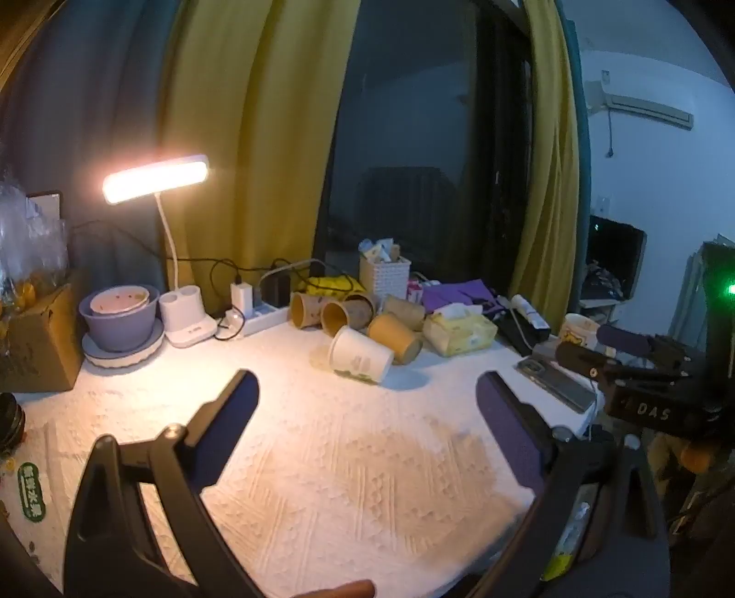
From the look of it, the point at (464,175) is 110.5 cm from the camera.
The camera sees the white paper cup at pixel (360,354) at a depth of 39.4 cm.
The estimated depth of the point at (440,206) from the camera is 104.4 cm.
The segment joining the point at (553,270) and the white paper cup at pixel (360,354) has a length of 102.9 cm.
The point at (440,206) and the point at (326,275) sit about 59.1 cm from each other.
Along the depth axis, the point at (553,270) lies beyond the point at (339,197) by 28.5 cm.
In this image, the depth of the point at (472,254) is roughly 120.6 cm.
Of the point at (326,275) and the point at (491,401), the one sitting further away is the point at (326,275).
